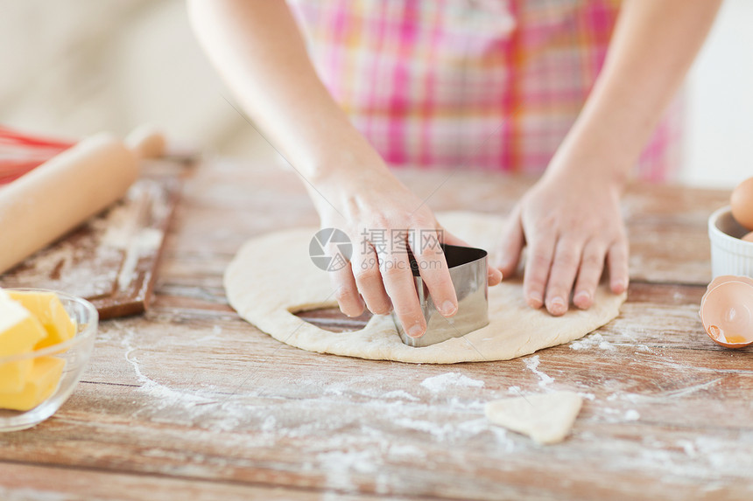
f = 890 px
the butter slice at [47, 316] how wide
Reply in plain English.
Around 4.7 centimetres across.
will need to grip the metal cookie cutter at [466, 295], how wide is it
Reply in plain English.
It's about 7.2 centimetres across.
Which is the more faraway one, the metal cookie cutter at [466, 295] or the butter slice at [47, 316]? Reply in plain English.
It would be the metal cookie cutter.
how far apart the metal cookie cutter at [466, 295] and the butter slice at [47, 316]
Reply in plain English.
Estimated: 30.6 centimetres.
